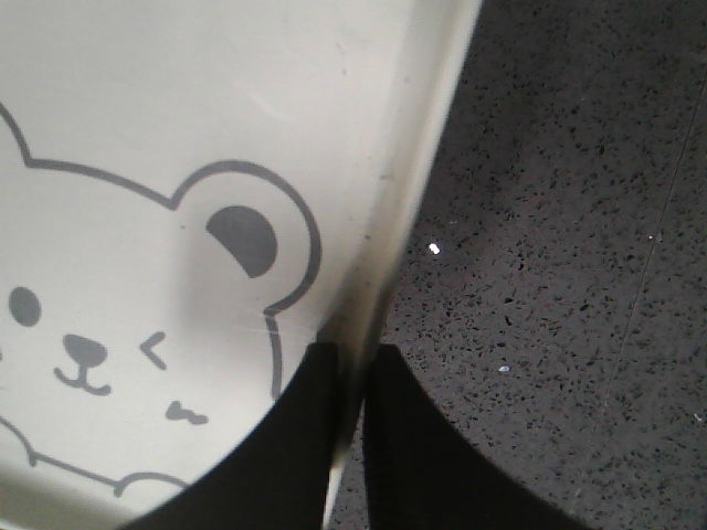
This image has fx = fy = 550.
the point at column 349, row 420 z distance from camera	0.113 meters
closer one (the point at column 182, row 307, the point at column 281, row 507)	the point at column 281, row 507
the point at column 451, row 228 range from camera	0.233 meters
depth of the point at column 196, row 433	0.132 meters
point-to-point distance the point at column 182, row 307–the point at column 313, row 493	0.070 meters
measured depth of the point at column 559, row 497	0.232 meters
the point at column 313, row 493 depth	0.064 meters
